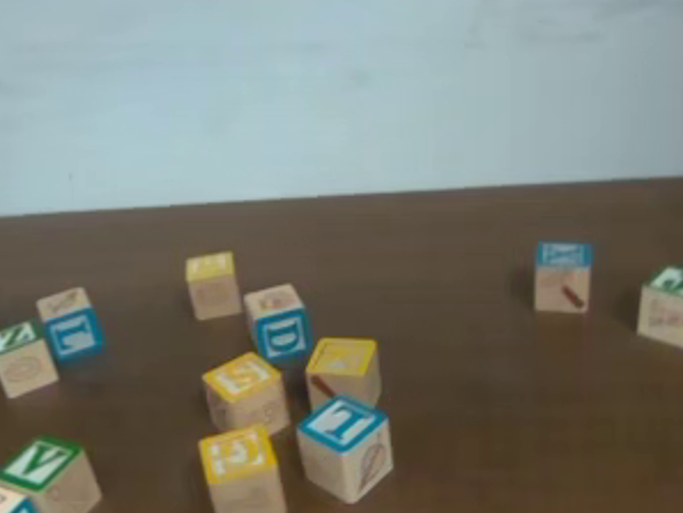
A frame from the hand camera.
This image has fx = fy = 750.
I need the width of the block seen at (49, 472). (in millimeters) 40 mm.
